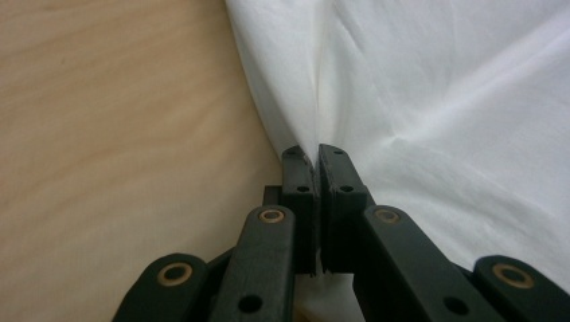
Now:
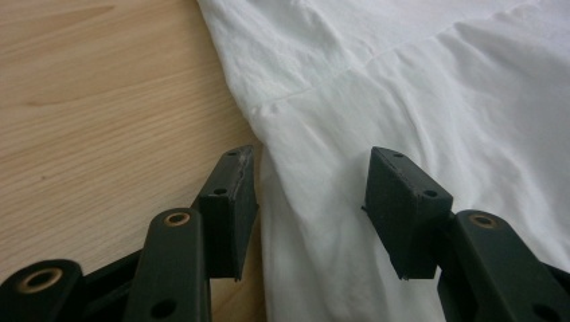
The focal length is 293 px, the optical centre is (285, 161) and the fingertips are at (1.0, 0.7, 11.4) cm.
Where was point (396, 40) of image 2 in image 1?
out of view
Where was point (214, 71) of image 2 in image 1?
out of view
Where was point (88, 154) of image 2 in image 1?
[97, 44]
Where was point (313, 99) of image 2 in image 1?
out of view
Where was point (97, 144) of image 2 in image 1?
[105, 36]
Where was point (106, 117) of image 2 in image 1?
[111, 17]
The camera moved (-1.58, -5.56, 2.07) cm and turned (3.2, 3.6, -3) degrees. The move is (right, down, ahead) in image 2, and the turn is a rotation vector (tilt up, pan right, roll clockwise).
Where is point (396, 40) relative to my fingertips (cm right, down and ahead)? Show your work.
Match in image 1: out of view, so can't triangulate
Depth by eye: about 18.2 cm
Right of the camera = (x - centre x) * depth / focal length = (396 - 285) * 18.2 / 293 = 6.9 cm
Down from the camera = (y - centre y) * depth / focal length = (40 - 161) * 18.2 / 293 = -7.5 cm
Offset = (right, down, depth) - fingertips = (6.9, -7.5, 18.2) - (1.0, 0.7, 11.4) = (5.9, -8.2, 6.8) cm
Between the fingers? no
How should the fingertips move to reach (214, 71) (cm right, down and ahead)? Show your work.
Match in image 1: out of view, so can't triangulate
Depth by eye: about 15.0 cm
Right of the camera = (x - centre x) * depth / focal length = (214 - 285) * 15.0 / 293 = -3.6 cm
Down from the camera = (y - centre y) * depth / focal length = (71 - 161) * 15.0 / 293 = -4.6 cm
Offset = (right, down, depth) - fingertips = (-3.6, -4.6, 15.0) - (1.0, 0.7, 11.4) = (-4.6, -5.3, 3.6) cm
Between the fingers? no
